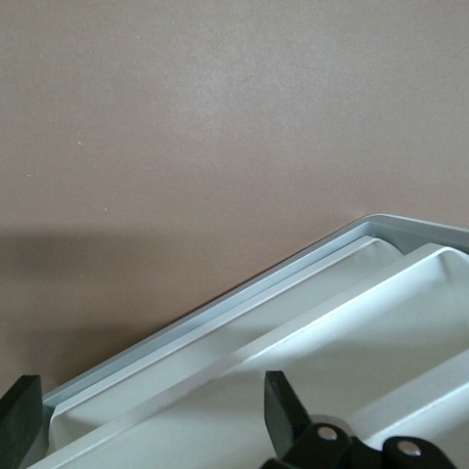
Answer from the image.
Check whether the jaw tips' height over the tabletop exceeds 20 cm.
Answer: No.
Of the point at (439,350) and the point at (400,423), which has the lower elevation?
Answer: The point at (439,350).
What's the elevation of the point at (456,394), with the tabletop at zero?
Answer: 15.3 cm.
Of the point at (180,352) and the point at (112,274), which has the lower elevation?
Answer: The point at (112,274).
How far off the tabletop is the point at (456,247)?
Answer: 9.2 cm.
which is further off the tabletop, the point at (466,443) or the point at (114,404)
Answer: The point at (466,443).
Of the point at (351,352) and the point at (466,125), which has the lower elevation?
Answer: The point at (466,125).
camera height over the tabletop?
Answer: 25.4 cm.
